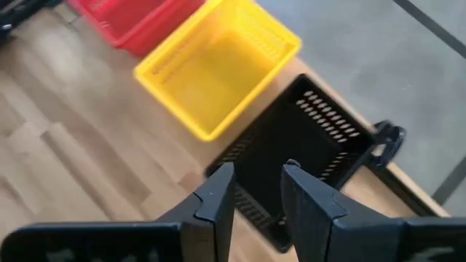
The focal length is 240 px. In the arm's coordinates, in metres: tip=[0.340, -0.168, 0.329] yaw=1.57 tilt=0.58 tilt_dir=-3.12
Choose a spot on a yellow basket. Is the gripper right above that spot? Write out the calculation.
Yellow basket: pixel (215, 62)
Going straight down, the gripper lands at: (245, 182)
Gap right in the image ≈ -0.045 m
Gap up in the image ≈ 0.173 m
Image right, in the arm's axes = (cos(yaw), sin(yaw)) = (cos(1.57), sin(1.57)) = (0.001, 1.000)
Image up, in the arm's axes = (-sin(yaw), cos(yaw)) = (-1.000, 0.001)
Move = gap right × image right + gap up × image up = -0.045 × (0.001, 1.000) + 0.173 × (-1.000, 0.001) = (-0.173, -0.045) m
New position = tip + move = (0.340, -0.168) + (-0.173, -0.045) = (0.167, -0.213) m
Length of the move = √((-0.173)² + (-0.045)²) = 0.179 m
Lined up (within 0.02 m)? 0.179 ≥ 0.02, so no
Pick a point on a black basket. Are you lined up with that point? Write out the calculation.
Black basket: pixel (330, 152)
Going straight down, the gripper lands at: (245, 182)
Gap right in the image ≈ 0.113 m
Gap up in the image ≈ 0.037 m
Image right, in the arm's axes = (cos(yaw), sin(yaw)) = (cos(1.57), sin(1.57)) = (0.001, 1.000)
Image up, in the arm's axes = (-sin(yaw), cos(yaw)) = (-1.000, 0.001)
Move = gap right × image right + gap up × image up = 0.113 × (0.001, 1.000) + 0.037 × (-1.000, 0.001) = (-0.037, 0.113) m
New position = tip + move = (0.340, -0.168) + (-0.037, 0.113) = (0.303, -0.055) m
Length of the move = √((-0.037)² + 0.113²) = 0.119 m
Lined up (within 0.02 m)? 0.119 ≥ 0.02, so no
